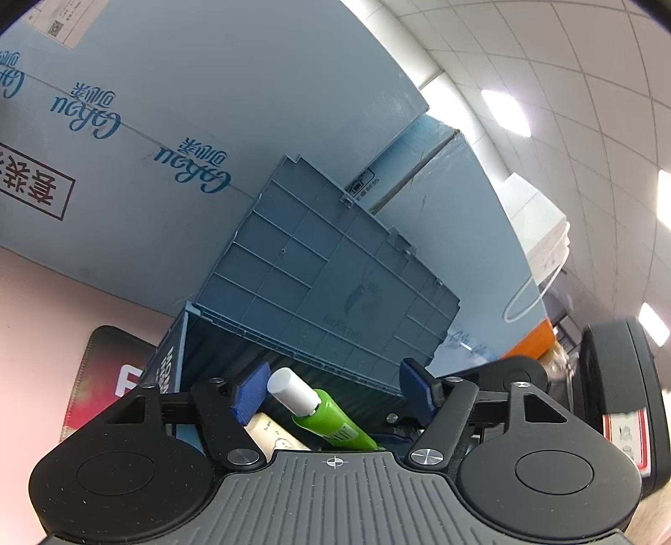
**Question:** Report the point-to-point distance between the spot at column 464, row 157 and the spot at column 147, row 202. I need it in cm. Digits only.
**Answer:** 23.1

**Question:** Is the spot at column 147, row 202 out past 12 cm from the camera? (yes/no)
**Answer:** yes

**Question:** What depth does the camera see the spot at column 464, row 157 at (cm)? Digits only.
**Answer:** 20.7

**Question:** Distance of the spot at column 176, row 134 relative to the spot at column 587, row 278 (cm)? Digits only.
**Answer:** 601.7

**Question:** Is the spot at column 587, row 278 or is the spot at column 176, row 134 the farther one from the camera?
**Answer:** spot at column 587, row 278

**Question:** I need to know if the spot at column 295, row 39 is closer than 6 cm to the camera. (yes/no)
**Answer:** no

